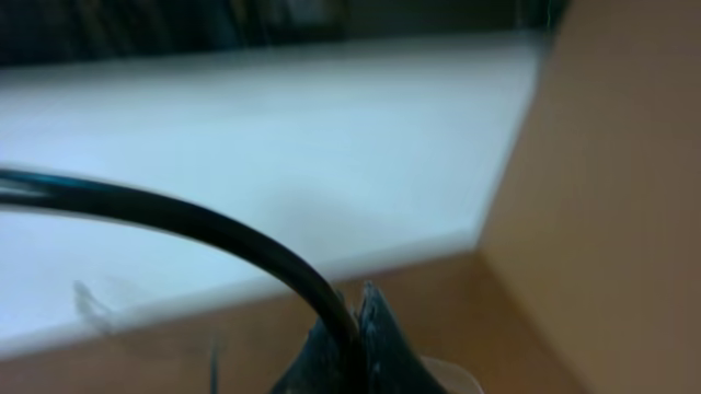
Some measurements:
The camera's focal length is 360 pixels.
> What's the range from the camera to the tan panel at (613, 197) (millimeters)? Digits only.
466
> What's the range from the camera to the point at (691, 247) (millimeters)? Digits only.
395
> What's the range from the camera to the point at (387, 271) (millimeters)? Digits only.
709
> What's the range from the camera to the point at (538, 83) (millimeters)? Digits only.
551
> What's the range from the camera to the point at (431, 42) (millimeters)? Digits only.
472
